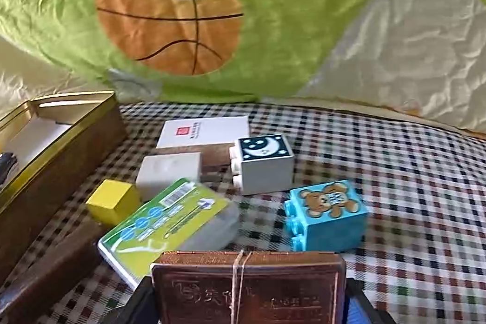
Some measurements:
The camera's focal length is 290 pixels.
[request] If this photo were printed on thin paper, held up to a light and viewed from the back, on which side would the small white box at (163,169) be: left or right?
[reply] Right
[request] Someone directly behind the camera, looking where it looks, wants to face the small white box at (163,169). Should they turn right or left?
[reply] Left
